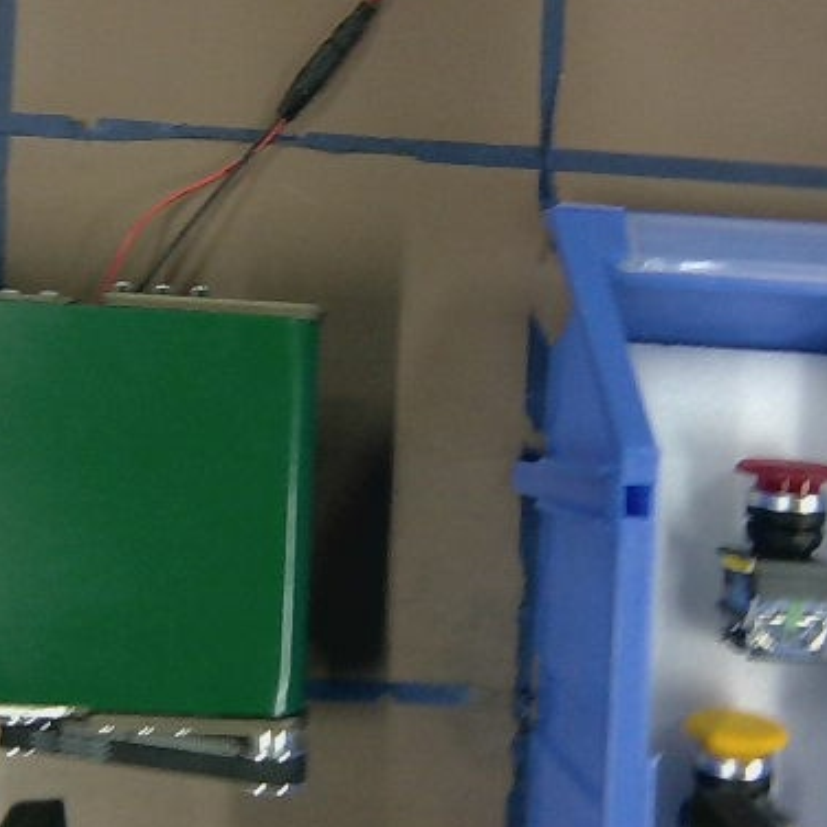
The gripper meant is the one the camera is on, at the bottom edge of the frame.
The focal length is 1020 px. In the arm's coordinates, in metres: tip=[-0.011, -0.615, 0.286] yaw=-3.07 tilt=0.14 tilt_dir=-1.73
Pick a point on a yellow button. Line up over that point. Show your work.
Yellow button: at (729, 735)
Going straight down, the gripper lands at: (312, 621)
Offset right in the picture ≈ 0.161 m
Offset up in the picture ≈ -0.049 m
Picture right, in the arm's axes = (cos(yaw), sin(yaw)) = (cos(-3.07), sin(-3.07)) = (-0.997, -0.072)
Picture up, in the arm's axes = (-sin(yaw), cos(yaw)) = (0.072, -0.997)
Move = offset right × picture right + offset up × picture up = 0.161 × (-0.997, -0.072) + (-0.049) × (0.072, -0.997) = (-0.164, 0.037) m
Goal = tip + move = (-0.011, -0.615) + (-0.164, 0.037) = (-0.175, -0.578) m
Distance to move = √((-0.164)² + 0.037²) = 0.168 m
Already lined up (within 0.02 m)? 0.168 ≥ 0.02, so no
